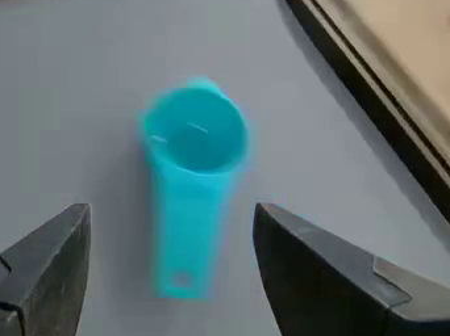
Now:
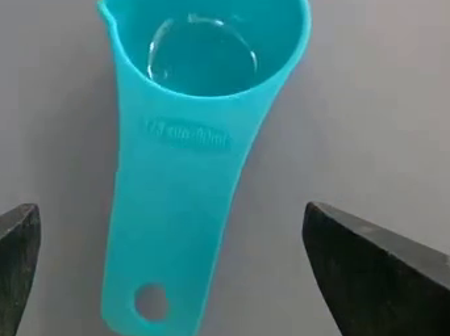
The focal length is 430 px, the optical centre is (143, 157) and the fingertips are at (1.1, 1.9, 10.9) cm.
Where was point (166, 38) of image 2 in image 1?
[174, 138]
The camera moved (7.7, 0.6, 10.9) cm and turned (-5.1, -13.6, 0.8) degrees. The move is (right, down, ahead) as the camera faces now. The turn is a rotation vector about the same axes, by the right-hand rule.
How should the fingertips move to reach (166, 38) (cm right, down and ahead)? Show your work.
Match in image 1: (174, 138)
Lens distortion: small
With the camera's turn undone = (174, 138) rotated by (5.1, 13.6, -0.8) degrees = (281, 96)
Disparity in x = 281 - 166 = 115 px
Pixels from centre = 281 - 143 = 138 px
Depth = (focal length * move right - pixels from centre * move ahead) / disparity = (430 * 7.7 - 138 * 10.9) / 115 = (3311 - 1504.2) / 115 = 1806.8 / 115 = 15.7 cm
Right of the camera = (x - centre x) * depth / focal length = (166 - 143) * 15.7 / 430 = 0.8 cm
Down from the camera = (y - centre y) * depth / focal length = (38 - 157) * 15.7 / 430 = -4.3 cm
Offset = (right, down, depth) - fingertips = (0.8, -4.3, 15.7) - (1.1, 1.9, 10.9) = (-0.3, -6.2, 4.8) cm
Between the fingers? no
